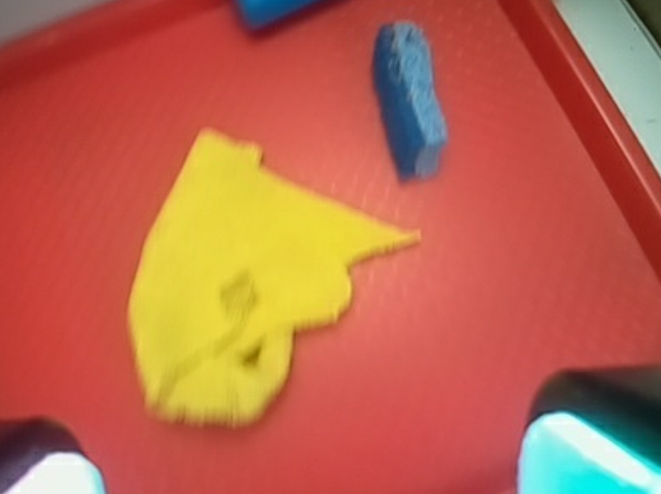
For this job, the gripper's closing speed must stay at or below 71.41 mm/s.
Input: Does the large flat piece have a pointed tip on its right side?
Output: Yes, it does.
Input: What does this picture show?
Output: A flat, irregular yellow piece and a small blue block lie on a red tray, with part of another blue object at the top edge and gripper fingers at the bottom corners.
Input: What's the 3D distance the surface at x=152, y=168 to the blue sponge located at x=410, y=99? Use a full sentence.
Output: A string stretched from the surface at x=152, y=168 to the blue sponge located at x=410, y=99 would measure 132 mm.
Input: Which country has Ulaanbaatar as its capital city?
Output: Ulaanbaatar is the capital of Mongolia.
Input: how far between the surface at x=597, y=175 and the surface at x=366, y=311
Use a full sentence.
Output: The straight-line distance between the surface at x=597, y=175 and the surface at x=366, y=311 is 133 mm.
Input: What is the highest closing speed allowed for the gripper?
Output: The highest closing speed allowed is 71.41 mm/s.
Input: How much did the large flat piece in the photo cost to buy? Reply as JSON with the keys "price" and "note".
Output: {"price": null, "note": "The price can't be told from the photo."}
